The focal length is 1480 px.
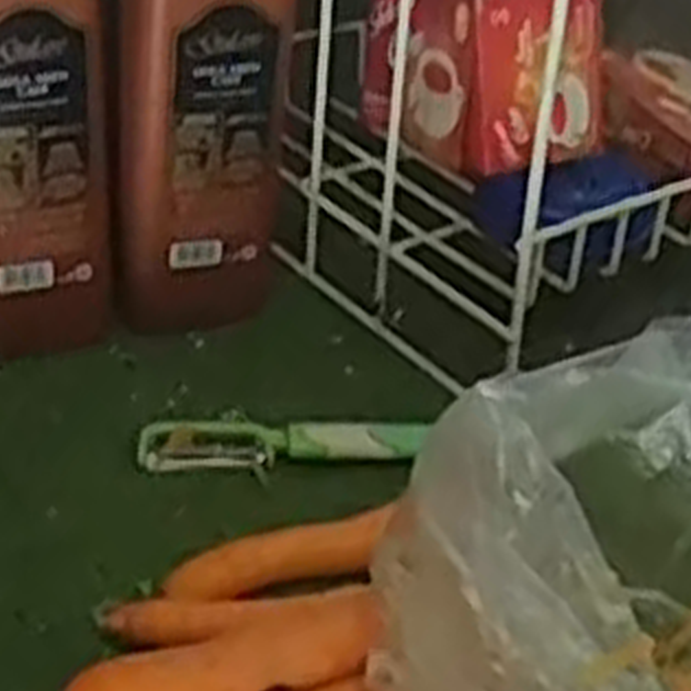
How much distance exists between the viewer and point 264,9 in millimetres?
633

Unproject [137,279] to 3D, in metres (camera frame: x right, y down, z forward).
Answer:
(-0.097, -0.031, 0.686)

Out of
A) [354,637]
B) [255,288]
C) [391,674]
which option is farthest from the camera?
[255,288]

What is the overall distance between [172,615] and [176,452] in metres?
0.11

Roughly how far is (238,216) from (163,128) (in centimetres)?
6.4

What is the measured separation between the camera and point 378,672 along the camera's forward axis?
456 millimetres

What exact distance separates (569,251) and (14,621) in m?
0.29

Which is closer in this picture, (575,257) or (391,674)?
(391,674)

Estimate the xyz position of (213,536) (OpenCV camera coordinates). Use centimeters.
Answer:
(-5.1, 7.4, 58.7)

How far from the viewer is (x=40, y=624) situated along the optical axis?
538mm

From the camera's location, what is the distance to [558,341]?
2.426 ft

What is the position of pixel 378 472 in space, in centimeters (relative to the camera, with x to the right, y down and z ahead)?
(1.4, 5.3, 62.9)

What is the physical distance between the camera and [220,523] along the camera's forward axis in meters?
0.59

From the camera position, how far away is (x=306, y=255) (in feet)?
2.49

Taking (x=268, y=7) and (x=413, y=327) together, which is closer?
(x=268, y=7)

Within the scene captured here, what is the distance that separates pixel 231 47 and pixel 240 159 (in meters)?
0.06

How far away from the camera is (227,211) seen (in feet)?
2.25

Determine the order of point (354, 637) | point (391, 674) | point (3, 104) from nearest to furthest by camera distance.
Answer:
point (391, 674) → point (354, 637) → point (3, 104)

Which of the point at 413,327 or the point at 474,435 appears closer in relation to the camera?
the point at 474,435

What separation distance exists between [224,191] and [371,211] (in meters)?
0.08

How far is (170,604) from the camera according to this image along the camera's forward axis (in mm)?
528

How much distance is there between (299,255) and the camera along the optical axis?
761 mm

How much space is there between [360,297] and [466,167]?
0.292 ft
